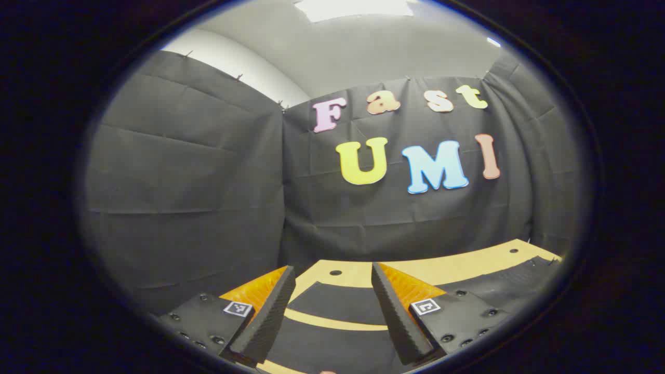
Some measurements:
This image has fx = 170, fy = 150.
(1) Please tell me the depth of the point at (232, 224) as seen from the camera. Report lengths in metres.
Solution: Around 0.899 metres
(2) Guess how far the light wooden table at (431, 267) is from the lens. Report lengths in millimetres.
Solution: Around 568 millimetres
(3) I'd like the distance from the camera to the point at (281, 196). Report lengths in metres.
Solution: Around 1.376 metres
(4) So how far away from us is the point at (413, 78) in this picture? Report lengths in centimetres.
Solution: Around 89.7 centimetres
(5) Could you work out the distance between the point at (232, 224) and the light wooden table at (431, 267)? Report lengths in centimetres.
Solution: Around 113.3 centimetres
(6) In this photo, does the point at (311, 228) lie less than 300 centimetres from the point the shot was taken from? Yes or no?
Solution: Yes
